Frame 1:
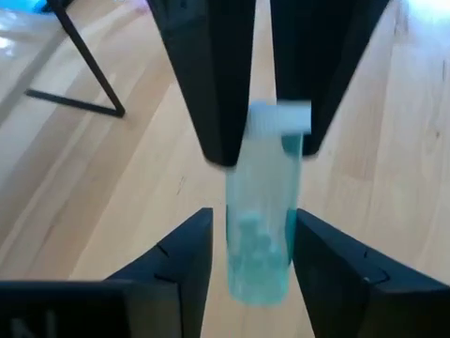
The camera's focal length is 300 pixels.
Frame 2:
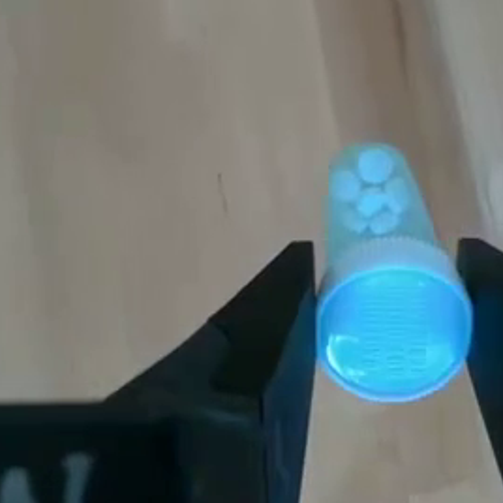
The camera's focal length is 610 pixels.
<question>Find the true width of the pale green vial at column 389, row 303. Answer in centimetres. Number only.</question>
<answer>2.0</answer>
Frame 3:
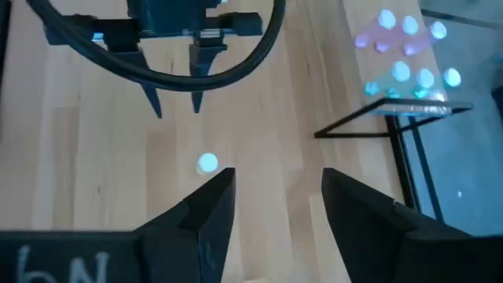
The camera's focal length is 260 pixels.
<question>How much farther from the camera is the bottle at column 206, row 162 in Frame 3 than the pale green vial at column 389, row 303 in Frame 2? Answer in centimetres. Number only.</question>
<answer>27.7</answer>
